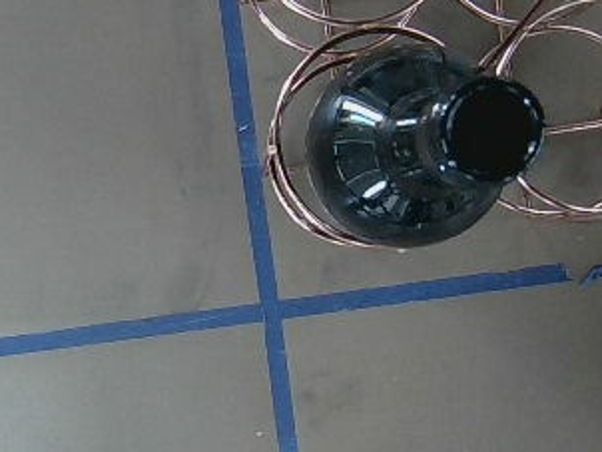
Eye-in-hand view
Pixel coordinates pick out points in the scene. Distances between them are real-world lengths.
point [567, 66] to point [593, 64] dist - 1.3 centimeters
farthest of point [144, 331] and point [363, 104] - point [144, 331]
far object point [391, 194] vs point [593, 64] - point [593, 64]
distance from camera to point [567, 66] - 48.9 centimeters
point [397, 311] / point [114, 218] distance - 15.5 centimeters
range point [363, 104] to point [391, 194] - 3.2 centimeters
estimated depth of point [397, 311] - 48.4 centimeters
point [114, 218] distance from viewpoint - 47.6 centimeters
